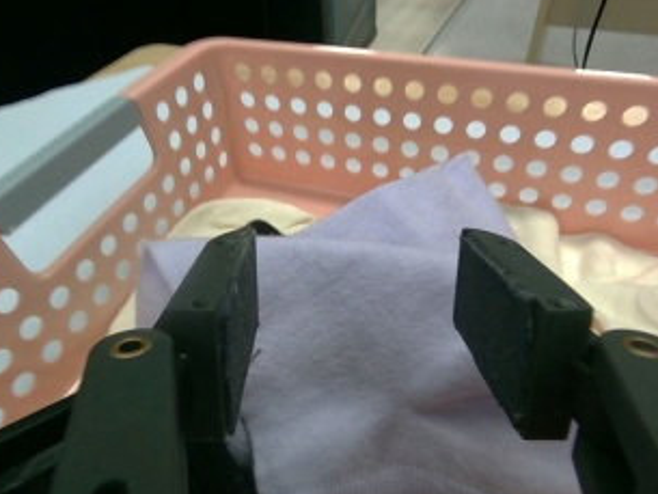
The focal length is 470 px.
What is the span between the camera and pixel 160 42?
136.1 cm

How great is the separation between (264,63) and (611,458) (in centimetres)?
21.8

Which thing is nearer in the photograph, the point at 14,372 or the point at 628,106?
the point at 14,372

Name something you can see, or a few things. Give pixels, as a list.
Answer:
- lilac cloth (382, 307)

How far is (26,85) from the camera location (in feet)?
3.494

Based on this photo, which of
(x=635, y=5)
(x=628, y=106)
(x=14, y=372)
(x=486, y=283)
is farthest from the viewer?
(x=635, y=5)

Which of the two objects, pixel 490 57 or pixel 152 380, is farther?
pixel 490 57

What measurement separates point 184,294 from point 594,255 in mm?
200

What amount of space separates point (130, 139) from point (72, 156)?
0.532 ft

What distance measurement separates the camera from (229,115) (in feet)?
0.847

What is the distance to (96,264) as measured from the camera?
19.3 centimetres

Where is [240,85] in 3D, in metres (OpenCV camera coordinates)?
(-0.047, -0.085, 0.245)

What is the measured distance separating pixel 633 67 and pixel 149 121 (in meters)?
2.080

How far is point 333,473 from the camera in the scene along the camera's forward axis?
13.5cm

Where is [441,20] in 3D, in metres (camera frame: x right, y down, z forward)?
(0.521, -1.055, 2.171)

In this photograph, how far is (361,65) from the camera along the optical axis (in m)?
0.215

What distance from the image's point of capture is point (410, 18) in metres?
2.218

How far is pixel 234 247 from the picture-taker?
0.097m
